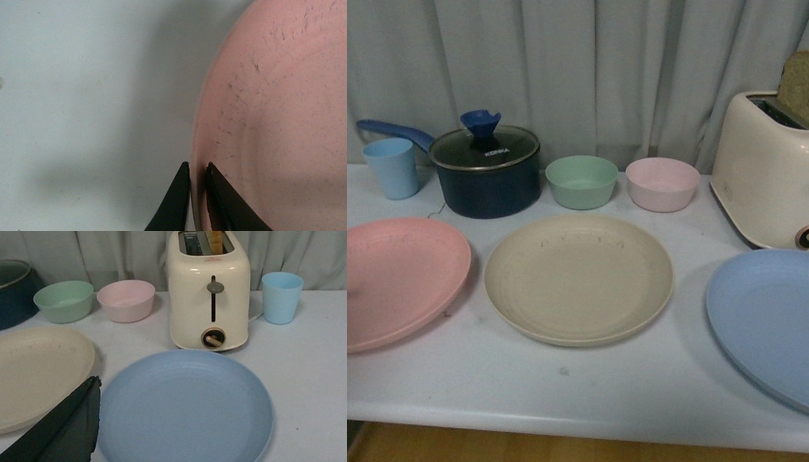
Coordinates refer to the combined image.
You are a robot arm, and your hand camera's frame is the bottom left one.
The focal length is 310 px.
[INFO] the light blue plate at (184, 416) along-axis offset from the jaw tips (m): 0.204
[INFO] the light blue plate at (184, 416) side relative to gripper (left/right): left
